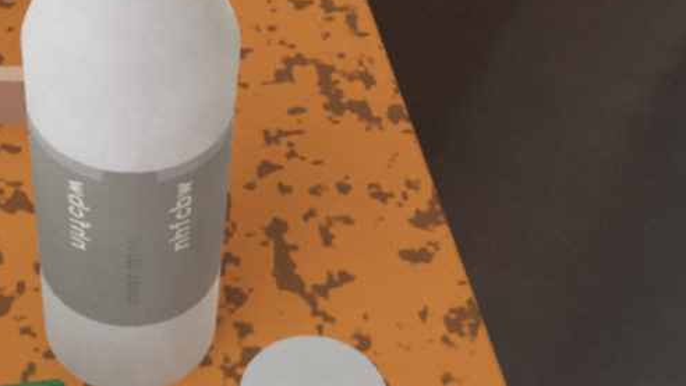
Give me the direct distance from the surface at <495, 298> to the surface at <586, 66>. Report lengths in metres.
0.38 m.
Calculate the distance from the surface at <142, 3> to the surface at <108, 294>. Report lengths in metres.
0.11 m.
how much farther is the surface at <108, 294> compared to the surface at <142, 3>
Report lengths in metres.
0.08 m.
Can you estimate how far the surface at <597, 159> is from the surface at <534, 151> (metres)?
0.07 m.
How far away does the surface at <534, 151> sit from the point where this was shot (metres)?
1.60 m.
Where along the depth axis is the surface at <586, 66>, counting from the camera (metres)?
1.70 m.
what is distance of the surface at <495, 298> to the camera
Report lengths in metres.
1.45 m.
